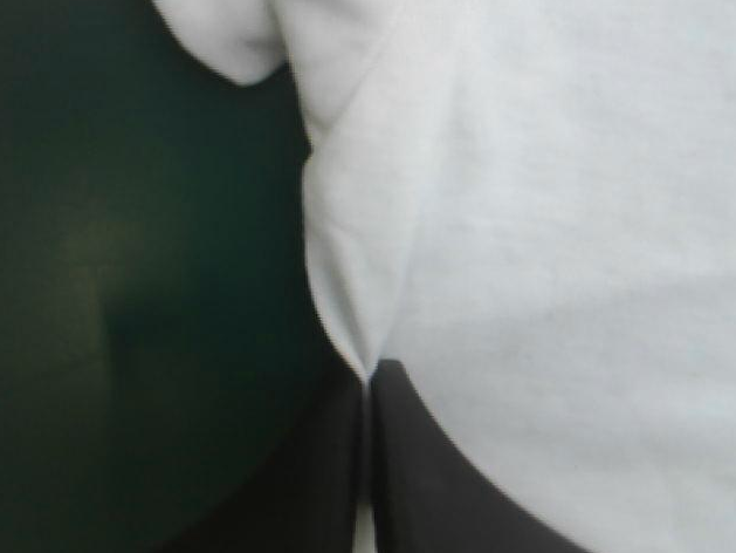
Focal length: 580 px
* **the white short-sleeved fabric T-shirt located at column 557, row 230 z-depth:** 0.117 m
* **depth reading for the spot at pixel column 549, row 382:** 0.124 m
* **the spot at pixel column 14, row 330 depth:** 0.119 m
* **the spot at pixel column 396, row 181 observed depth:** 0.111 m
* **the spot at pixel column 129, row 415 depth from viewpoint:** 0.126 m
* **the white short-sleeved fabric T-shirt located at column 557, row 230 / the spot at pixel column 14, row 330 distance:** 0.112 m
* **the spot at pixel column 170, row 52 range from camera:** 0.107 m
